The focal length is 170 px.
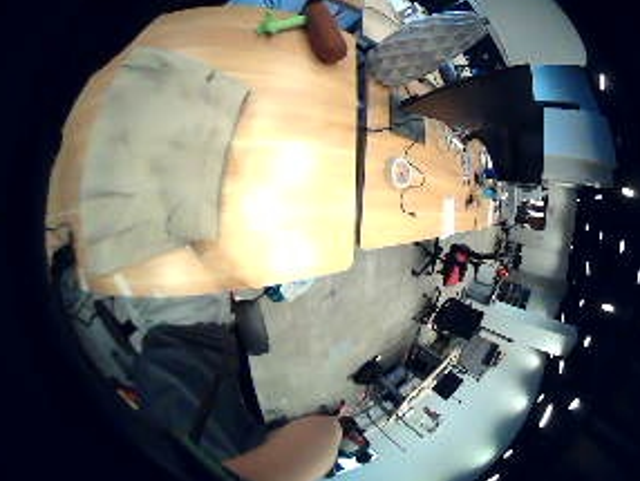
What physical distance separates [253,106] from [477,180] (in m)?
1.523

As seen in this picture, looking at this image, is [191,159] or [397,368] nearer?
[191,159]

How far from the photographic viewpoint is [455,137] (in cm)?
73.2

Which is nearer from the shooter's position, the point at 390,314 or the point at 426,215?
the point at 426,215

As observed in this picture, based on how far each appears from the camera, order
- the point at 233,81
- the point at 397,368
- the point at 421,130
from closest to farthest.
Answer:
the point at 233,81 → the point at 421,130 → the point at 397,368

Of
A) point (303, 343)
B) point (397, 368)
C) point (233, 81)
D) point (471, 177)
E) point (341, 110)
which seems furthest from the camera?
point (397, 368)

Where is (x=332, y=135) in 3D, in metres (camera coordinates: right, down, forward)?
(0.029, -0.271, 0.396)

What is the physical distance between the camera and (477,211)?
1062 mm

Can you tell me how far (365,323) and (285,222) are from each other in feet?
6.302

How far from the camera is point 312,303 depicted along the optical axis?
61.14 inches

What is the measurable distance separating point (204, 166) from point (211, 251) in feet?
0.598

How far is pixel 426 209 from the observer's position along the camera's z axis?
0.705 metres

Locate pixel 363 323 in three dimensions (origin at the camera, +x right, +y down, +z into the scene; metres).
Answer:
(0.495, 0.980, 1.889)

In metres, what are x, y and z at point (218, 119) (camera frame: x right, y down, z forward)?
(-0.223, -0.250, 0.282)

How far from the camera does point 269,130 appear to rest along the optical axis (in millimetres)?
334

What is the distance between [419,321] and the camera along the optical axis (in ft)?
7.965

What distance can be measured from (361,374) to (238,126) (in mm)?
2840

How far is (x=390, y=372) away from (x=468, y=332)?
1.573 metres

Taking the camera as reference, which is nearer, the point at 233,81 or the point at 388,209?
the point at 233,81

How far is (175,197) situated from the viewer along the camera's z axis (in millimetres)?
286

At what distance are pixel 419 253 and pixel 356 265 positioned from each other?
1.108 meters

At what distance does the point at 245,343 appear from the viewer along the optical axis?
56.5 centimetres

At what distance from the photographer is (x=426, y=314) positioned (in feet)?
8.215
